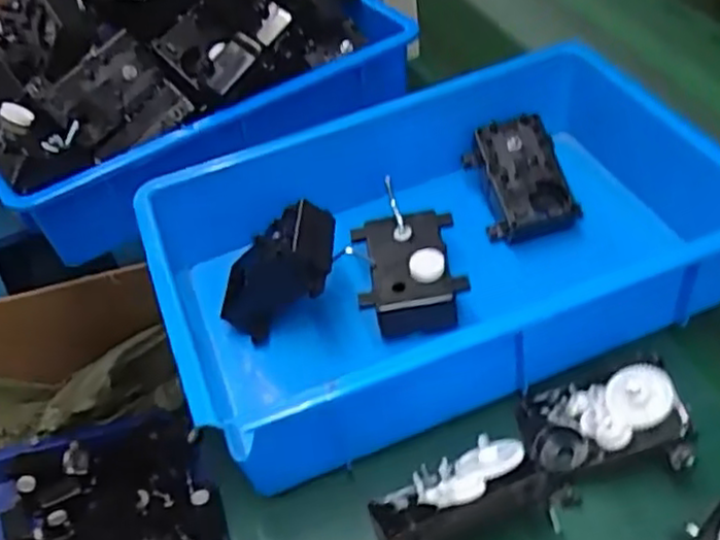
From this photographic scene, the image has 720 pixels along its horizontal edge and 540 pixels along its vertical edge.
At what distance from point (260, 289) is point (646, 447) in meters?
0.295

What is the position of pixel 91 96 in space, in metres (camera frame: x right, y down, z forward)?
(-0.240, -0.155, 0.663)

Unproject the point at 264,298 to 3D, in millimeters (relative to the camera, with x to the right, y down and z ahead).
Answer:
(-73, 22, 567)

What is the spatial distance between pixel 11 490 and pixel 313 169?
2.713 feet

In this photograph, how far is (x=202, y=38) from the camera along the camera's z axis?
0.693 metres

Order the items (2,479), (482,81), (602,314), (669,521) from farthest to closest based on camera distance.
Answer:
(2,479)
(482,81)
(602,314)
(669,521)

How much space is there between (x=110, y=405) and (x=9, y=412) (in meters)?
0.157

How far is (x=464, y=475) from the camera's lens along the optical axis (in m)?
0.430

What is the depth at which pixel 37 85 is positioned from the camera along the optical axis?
671mm

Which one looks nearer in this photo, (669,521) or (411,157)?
(669,521)

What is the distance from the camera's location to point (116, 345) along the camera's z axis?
1175 mm

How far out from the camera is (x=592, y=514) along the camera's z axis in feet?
1.475

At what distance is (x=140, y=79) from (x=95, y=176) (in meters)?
0.106

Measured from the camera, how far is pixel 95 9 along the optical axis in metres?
0.708

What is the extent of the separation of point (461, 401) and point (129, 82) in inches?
16.45

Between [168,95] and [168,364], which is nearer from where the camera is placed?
[168,95]

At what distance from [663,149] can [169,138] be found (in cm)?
41.0

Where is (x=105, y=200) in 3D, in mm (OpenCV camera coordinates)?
(-250, -68, 731)

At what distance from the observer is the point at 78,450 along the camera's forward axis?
1.190 meters

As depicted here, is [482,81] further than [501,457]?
Yes

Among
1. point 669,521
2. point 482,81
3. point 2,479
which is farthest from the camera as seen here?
point 2,479

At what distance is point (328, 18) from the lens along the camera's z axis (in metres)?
0.720

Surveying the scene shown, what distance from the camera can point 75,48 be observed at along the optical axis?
2.158ft
